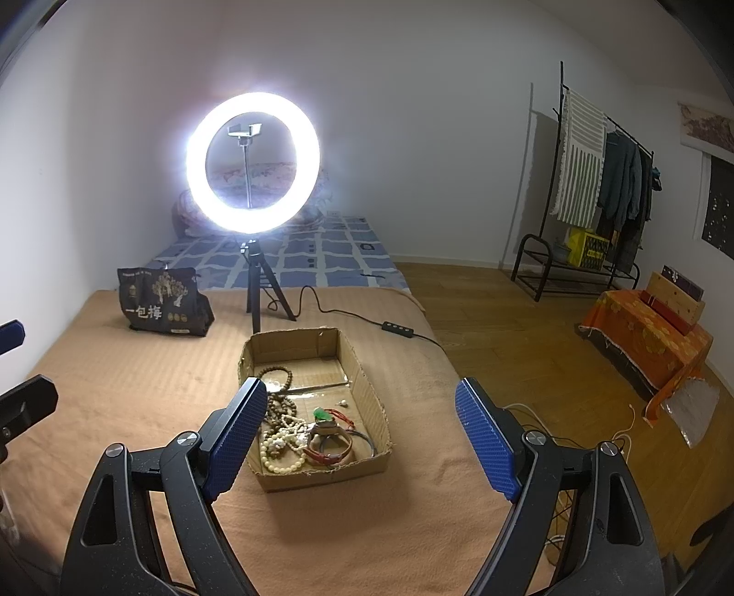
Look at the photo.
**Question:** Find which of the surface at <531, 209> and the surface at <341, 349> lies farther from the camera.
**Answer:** It's the surface at <531, 209>.

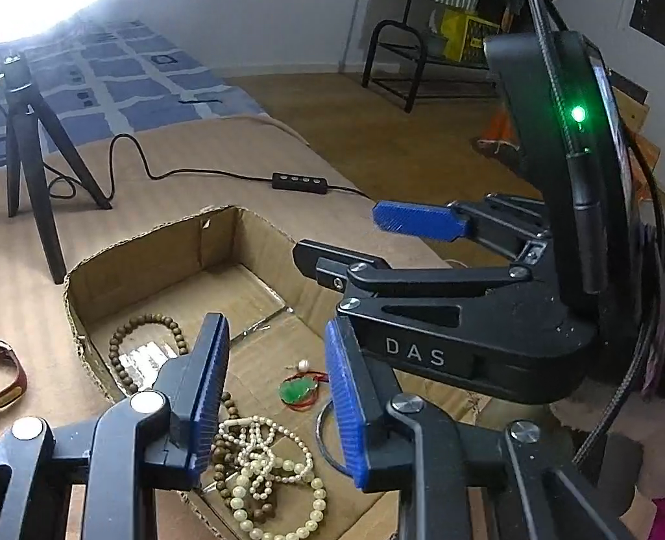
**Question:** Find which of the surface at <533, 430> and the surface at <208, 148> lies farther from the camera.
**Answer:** It's the surface at <208, 148>.

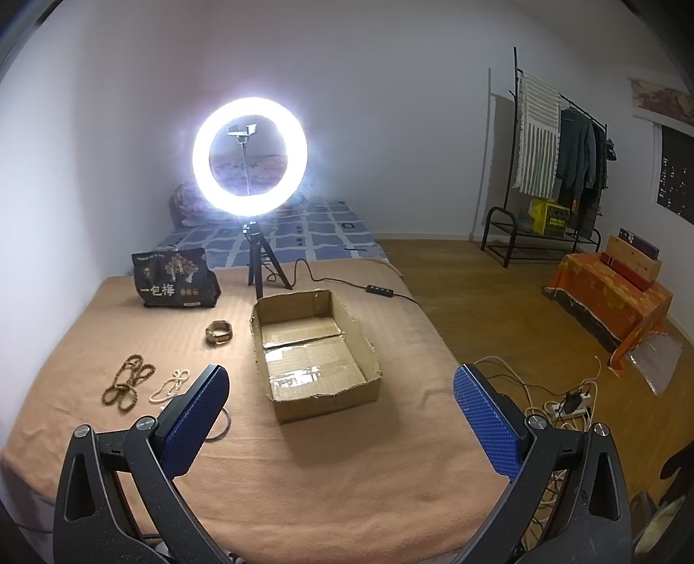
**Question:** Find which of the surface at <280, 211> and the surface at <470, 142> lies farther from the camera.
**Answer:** It's the surface at <470, 142>.

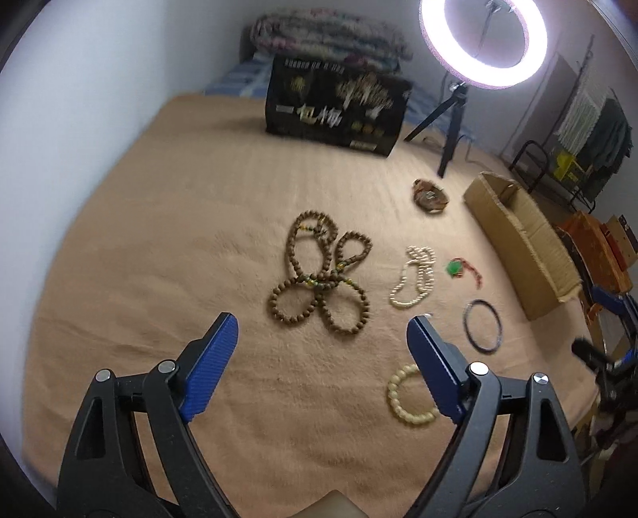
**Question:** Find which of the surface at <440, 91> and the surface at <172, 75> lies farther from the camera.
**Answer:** It's the surface at <440, 91>.

